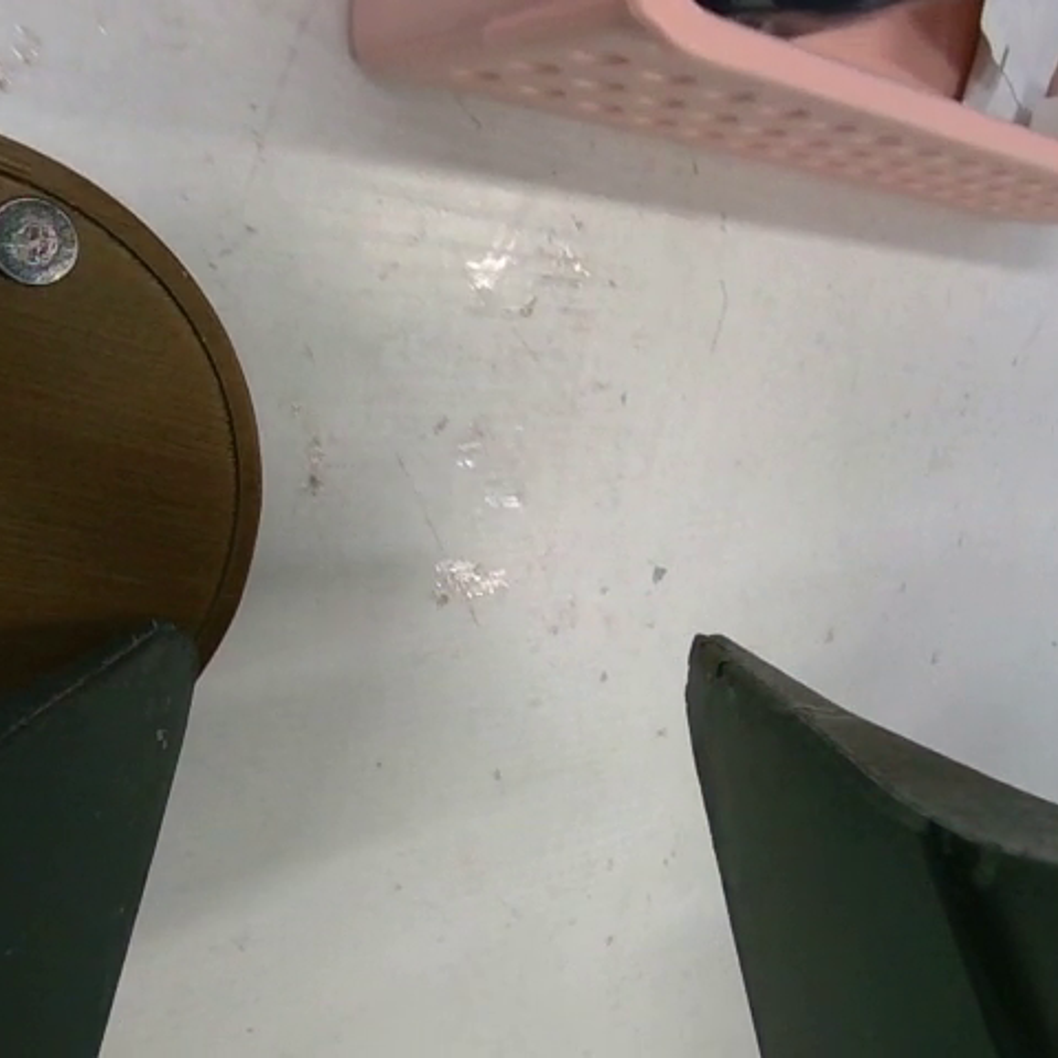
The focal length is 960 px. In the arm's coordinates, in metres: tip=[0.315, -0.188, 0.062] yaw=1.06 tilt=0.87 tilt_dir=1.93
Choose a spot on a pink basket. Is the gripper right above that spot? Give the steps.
Pink basket: pixel (832, 104)
Spot straight below the gripper: (280, 568)
Offset right in the picture ~ 0.054 m
Offset up in the picture ~ 0.082 m
Picture right, in the arm's axes = (cos(yaw), sin(yaw)) = (cos(1.06), sin(1.06)) = (0.489, 0.872)
Picture up, in the arm's axes = (-sin(yaw), cos(yaw)) = (-0.872, 0.489)
Move = offset right * picture right + offset up * picture up = 0.054 * (0.489, 0.872) + 0.082 * (-0.872, 0.489) = (-0.045, 0.087) m
Target = tip + move = (0.315, -0.188) + (-0.045, 0.087) = (0.270, -0.101) m
Length of the move = sqrt((-0.045)**2 + 0.087**2) = 0.098 m
Lined up (within 0.02 m)? 0.098 >= 0.02, so no
